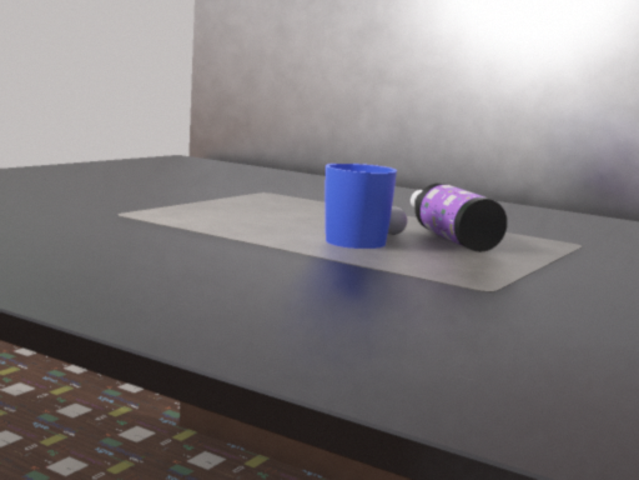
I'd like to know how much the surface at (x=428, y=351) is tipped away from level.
0°
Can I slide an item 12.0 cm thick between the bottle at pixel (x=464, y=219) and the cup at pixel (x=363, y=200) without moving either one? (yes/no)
no
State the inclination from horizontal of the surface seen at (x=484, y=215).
90°
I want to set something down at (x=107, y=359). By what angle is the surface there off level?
90°
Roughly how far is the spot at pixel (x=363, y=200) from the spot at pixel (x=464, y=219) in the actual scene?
13.4 cm
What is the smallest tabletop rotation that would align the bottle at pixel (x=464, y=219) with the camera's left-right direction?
72°
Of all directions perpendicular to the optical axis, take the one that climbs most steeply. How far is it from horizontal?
78°
